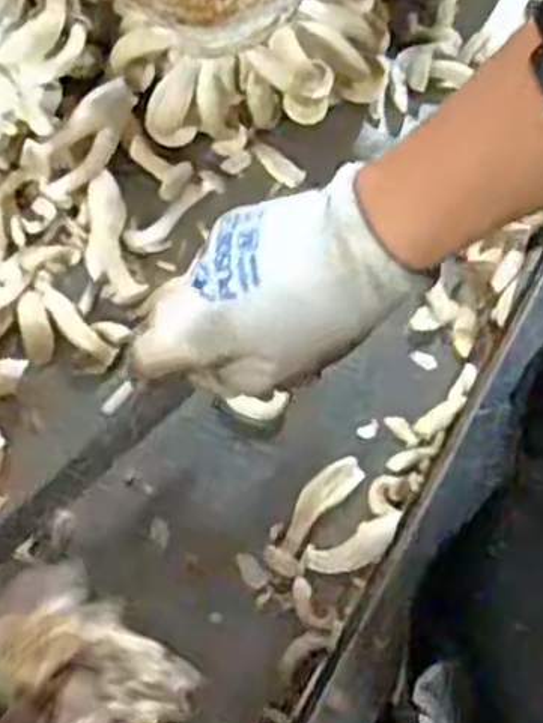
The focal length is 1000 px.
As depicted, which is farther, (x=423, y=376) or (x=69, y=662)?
(x=423, y=376)

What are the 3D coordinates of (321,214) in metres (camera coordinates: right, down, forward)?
(0.021, -0.064, 0.433)

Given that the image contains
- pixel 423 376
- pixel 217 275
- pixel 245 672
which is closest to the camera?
pixel 217 275

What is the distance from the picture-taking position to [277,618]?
56.3 centimetres

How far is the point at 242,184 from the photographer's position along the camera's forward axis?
0.631 meters

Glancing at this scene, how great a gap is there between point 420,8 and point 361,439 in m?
0.297

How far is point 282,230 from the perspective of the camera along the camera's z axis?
1.432 ft

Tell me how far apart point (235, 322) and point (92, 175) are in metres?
0.225

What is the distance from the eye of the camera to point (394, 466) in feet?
1.934

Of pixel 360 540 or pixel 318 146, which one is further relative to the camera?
pixel 318 146

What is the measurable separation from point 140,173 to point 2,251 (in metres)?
0.102

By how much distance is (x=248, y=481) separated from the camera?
0.592m

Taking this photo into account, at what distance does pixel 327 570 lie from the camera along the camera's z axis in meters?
0.568

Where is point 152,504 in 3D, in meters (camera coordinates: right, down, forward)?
(-0.069, 0.081, 0.580)

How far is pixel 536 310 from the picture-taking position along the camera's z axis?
58.3cm

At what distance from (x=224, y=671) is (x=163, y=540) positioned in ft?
0.251

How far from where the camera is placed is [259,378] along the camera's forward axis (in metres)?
0.452

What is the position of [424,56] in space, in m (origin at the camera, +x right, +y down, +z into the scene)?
(0.101, -0.202, 0.652)

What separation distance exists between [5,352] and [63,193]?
0.342 ft

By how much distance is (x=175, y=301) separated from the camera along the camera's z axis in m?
0.440

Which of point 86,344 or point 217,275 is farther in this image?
point 86,344

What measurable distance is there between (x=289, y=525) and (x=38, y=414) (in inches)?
6.33

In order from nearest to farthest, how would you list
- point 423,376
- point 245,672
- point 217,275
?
1. point 217,275
2. point 245,672
3. point 423,376
